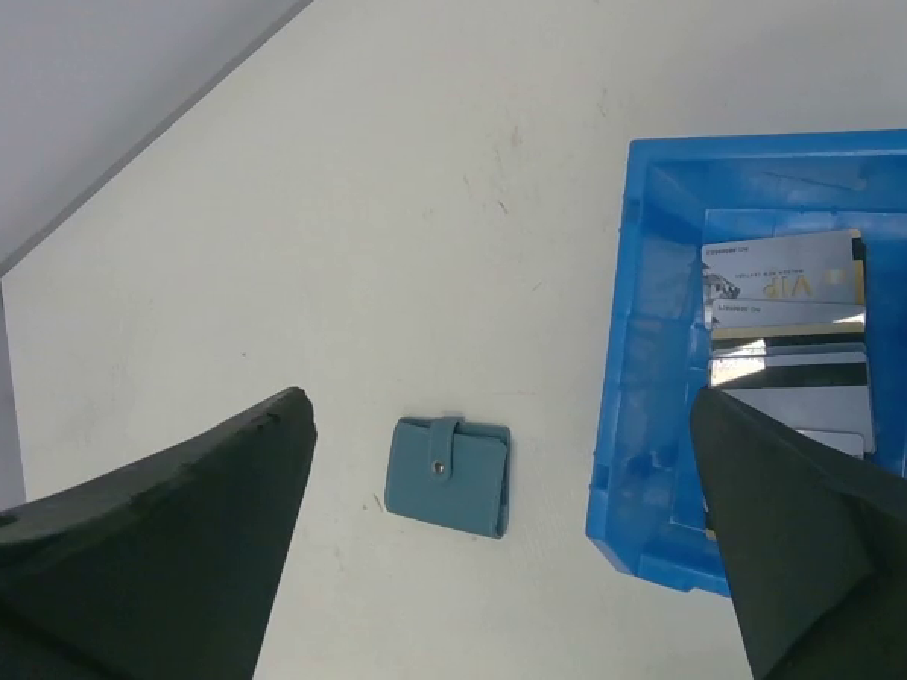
<question>Relative to the blue bin at (883, 182), is the camera's pointing error a rightward one?
A) no
B) yes</question>
<answer>A</answer>
<question>Pushing the blue bin at (883, 182) from its right side in the image, would it travel toward the edge or the middle of the photo?
A) the edge
B) the middle</question>
<answer>B</answer>
